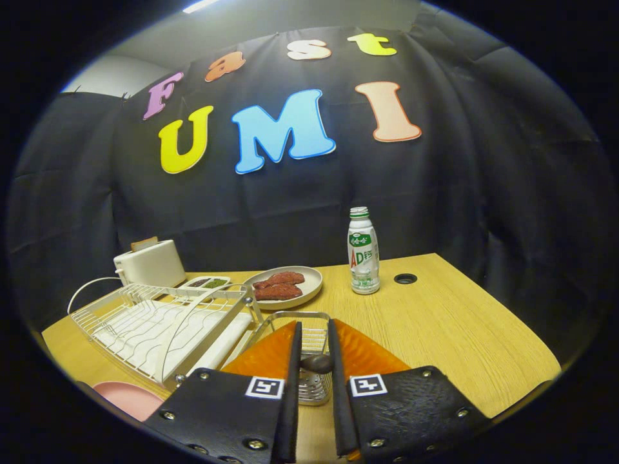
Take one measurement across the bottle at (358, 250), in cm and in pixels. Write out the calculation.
True span ≈ 6.0 cm
Edge pixels: (347, 251), (378, 250)
Span in the image = √((378 - 347)² + (251 - 250)²) = 31 px
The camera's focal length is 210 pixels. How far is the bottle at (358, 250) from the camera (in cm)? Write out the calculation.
Distance = focal length · true span / span in the image = 210 · 6.0 / 31 = 40.6 cm
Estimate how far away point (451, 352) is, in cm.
19.2
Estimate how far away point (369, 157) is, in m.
0.574
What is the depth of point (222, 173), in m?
0.644
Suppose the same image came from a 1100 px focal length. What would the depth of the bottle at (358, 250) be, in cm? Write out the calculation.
Distance = focal length · true span / span in the image = 1100 · 6.0 / 31 = 212.9 cm
